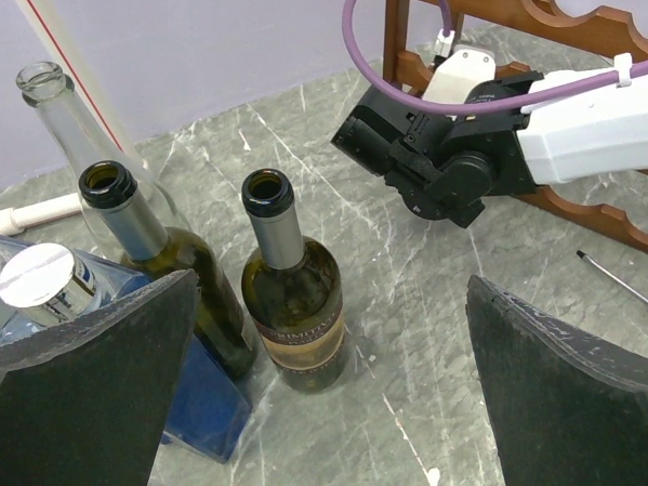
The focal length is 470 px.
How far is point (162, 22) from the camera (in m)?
0.593
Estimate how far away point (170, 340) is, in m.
0.128
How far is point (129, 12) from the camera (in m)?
0.566
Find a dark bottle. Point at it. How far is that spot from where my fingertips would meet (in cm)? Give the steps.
Where the fingertips would meet: at (331, 284), depth ≈ 14.9 cm
Dark bottle: at (292, 283), depth ≈ 32.2 cm
Forward = object depth - fingertip depth = 32.2 - 14.9 = 17.3 cm
Right of the fingertips ≈ -3.4 cm
Down from the fingertips ≈ 2.0 cm
Distance = √(forward² + right² + down²) = √(17.3² + (-3.4)² + 2.0²) = 17.7 cm
